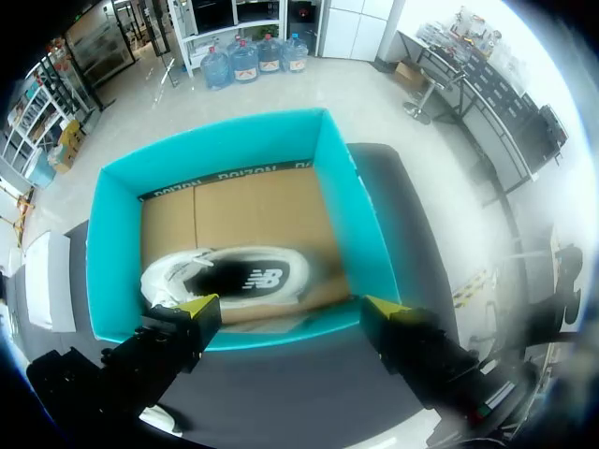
Input: Depth to point (286, 296), please. Tell me briefly.
Output: It's 25.0 centimeters away.
Input: am i right that point (330, 302) is further from camera than point (338, 93)
Reply YES or NO.
Output: NO.
Input: hey which is further back, point (386, 75) or point (157, 157)
Tell me briefly.
Output: point (386, 75)
Input: Does the camera see point (445, 122) at a greater distance than point (262, 158)? Reply YES or NO.
Output: YES.
